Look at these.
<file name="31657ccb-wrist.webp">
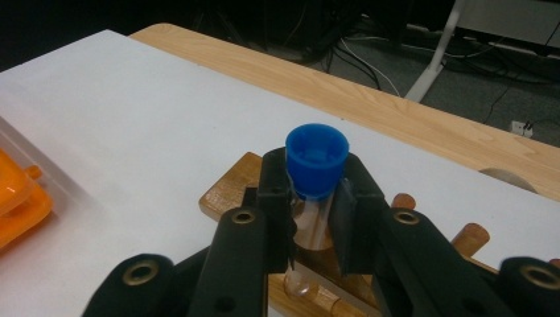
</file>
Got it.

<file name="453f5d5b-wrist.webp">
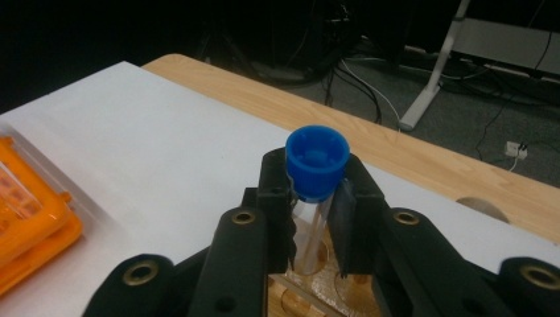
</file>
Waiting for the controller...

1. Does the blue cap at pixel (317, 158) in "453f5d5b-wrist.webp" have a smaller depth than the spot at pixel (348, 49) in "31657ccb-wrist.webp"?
yes
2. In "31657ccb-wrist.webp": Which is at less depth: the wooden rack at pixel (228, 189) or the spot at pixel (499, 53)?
wooden rack at pixel (228, 189)
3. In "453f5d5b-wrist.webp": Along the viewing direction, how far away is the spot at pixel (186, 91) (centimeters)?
41.3
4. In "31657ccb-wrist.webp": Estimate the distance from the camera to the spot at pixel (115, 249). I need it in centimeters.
19.6
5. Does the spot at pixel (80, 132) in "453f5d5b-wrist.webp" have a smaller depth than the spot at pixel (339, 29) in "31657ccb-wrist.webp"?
yes
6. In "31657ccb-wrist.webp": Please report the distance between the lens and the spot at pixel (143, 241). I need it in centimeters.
20.0
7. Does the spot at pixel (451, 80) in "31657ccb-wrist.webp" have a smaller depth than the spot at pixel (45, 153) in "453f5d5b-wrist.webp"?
no
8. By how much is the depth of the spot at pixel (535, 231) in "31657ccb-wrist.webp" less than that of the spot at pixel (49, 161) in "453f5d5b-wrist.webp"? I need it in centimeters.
11.6
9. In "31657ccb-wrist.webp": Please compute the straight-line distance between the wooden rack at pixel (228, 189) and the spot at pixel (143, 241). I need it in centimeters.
11.5
